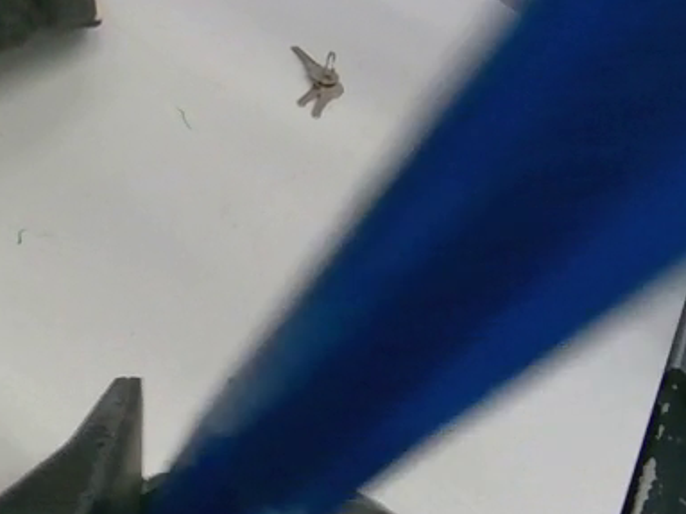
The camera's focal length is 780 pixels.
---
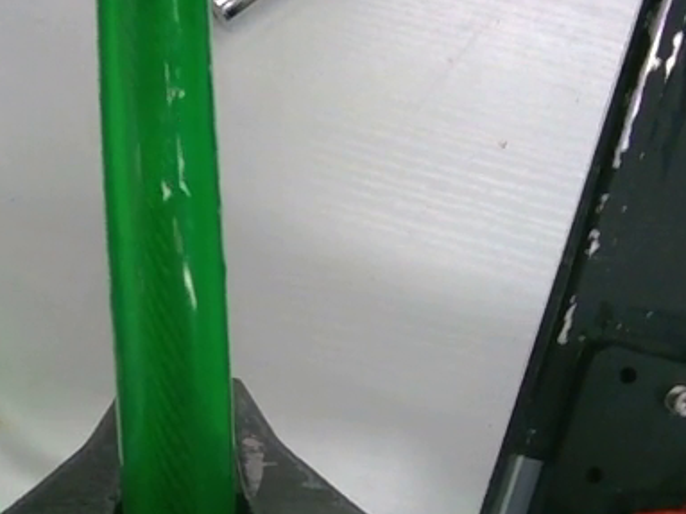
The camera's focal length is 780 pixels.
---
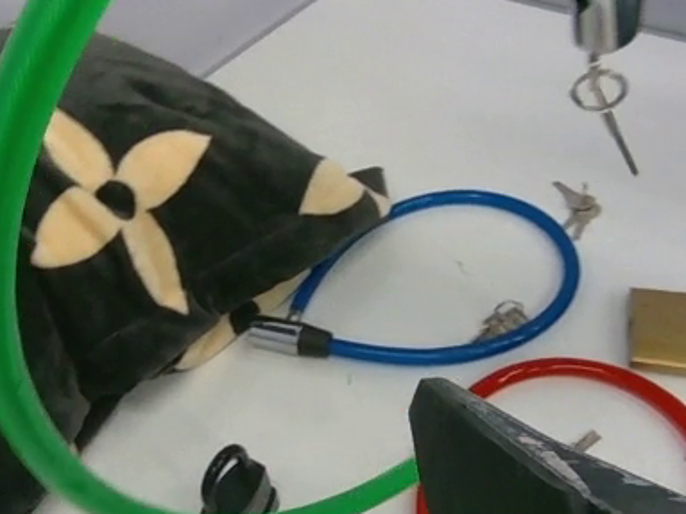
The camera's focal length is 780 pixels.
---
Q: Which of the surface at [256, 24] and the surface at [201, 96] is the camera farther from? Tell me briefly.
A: It would be the surface at [256, 24].
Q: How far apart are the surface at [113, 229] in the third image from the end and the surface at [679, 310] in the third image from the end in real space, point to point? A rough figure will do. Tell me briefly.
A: Around 36 cm.
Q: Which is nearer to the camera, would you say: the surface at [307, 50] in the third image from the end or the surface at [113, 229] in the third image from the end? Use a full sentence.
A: The surface at [113, 229] in the third image from the end is nearer the lens.
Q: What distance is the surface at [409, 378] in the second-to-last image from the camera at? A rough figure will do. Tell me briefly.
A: Depth: 31 cm.
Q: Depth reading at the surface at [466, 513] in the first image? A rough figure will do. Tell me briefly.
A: About 36 cm from the camera.
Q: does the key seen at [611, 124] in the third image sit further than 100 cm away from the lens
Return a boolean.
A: False
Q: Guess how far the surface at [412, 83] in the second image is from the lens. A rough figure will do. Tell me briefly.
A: I'd say 31 cm.
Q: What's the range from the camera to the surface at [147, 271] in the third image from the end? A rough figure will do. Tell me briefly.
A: I'd say 37 cm.
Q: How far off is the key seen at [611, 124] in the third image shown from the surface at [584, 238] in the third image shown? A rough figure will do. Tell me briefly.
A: Straight line: 14 cm.
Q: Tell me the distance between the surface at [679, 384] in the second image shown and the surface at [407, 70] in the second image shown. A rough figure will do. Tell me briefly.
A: Close to 16 cm.
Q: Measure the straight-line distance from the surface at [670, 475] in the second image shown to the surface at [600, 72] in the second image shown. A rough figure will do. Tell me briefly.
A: approx 15 cm
